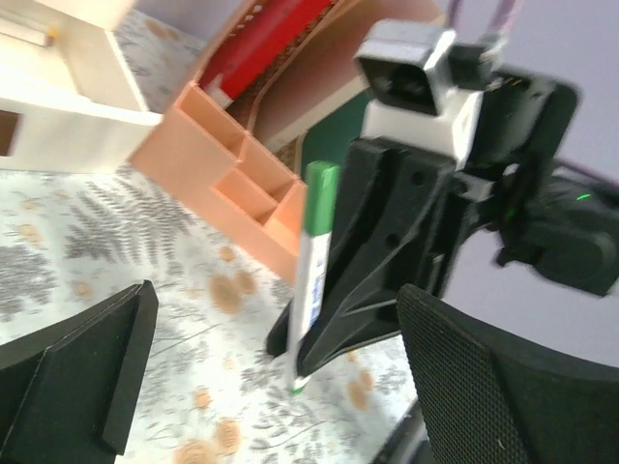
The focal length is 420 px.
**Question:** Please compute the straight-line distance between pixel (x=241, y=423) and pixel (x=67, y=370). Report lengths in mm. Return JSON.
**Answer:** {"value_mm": 311}

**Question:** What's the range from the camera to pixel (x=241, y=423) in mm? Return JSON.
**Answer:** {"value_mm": 362}

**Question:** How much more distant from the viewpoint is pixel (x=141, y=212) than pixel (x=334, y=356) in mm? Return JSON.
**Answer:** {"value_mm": 185}

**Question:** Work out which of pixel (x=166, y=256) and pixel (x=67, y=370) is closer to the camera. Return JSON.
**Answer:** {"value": "pixel (x=67, y=370)"}

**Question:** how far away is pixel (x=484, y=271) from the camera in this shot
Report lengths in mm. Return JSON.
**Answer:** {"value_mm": 736}

